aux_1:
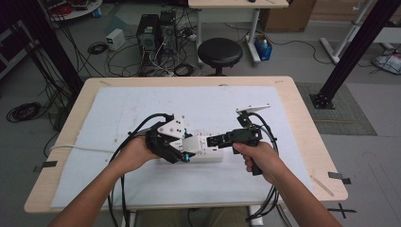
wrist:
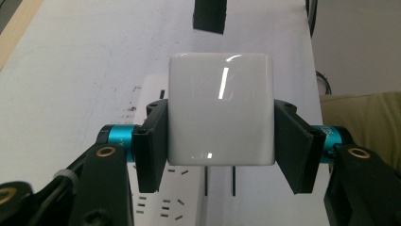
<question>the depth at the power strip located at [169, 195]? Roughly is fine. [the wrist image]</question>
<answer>Roughly 8 inches from the viewpoint.</answer>
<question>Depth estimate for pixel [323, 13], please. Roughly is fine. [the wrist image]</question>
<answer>The depth is 51 inches.</answer>
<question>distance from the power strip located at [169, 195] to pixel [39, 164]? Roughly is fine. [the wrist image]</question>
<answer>Roughly 8 inches.</answer>
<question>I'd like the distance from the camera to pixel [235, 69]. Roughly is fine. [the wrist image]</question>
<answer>3 inches or so.</answer>
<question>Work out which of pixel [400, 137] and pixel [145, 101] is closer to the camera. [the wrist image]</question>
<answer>Should be pixel [145, 101].</answer>
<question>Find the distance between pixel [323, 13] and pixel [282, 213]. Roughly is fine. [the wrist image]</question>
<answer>59 inches or so.</answer>
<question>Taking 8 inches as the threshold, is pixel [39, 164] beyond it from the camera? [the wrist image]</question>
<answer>yes</answer>
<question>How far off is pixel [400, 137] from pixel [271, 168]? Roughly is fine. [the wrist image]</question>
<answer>It's about 10 inches.</answer>
